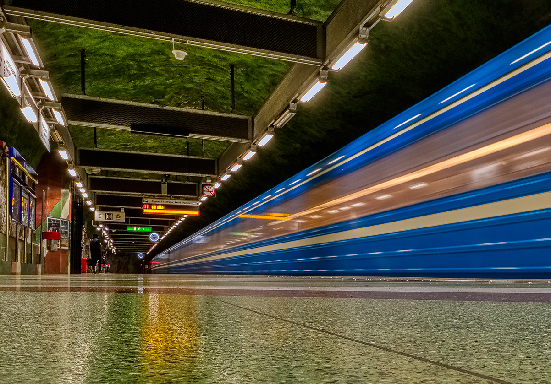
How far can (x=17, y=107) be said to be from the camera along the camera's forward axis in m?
11.9

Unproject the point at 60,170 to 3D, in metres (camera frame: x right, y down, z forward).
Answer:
(-8.85, -0.92, 19.29)

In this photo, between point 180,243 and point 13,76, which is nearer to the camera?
point 13,76

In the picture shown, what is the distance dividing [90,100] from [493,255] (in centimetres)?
960

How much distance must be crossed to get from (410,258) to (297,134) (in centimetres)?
702

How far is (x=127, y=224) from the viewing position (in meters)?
39.5

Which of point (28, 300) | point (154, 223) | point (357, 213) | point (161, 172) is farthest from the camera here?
point (154, 223)

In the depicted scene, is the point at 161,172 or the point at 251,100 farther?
the point at 161,172

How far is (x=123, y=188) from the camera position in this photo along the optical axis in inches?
858

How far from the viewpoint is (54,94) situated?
8896mm

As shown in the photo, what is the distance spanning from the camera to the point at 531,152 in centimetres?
402

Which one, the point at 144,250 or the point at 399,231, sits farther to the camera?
the point at 144,250

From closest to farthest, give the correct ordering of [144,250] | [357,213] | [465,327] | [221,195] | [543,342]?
[543,342] < [465,327] < [357,213] < [221,195] < [144,250]

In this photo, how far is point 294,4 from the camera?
653 centimetres

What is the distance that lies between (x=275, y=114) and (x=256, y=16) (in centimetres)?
348

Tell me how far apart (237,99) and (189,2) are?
498cm

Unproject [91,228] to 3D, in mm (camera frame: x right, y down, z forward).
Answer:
(-14573, 2894, 37081)

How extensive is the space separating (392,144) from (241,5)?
3.06 m

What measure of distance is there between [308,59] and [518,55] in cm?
355

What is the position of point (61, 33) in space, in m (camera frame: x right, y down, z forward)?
(-3.95, -2.93, 8.57)

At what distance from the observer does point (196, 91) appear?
1162cm

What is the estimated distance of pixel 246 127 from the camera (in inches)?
483

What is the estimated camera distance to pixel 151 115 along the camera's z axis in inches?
441
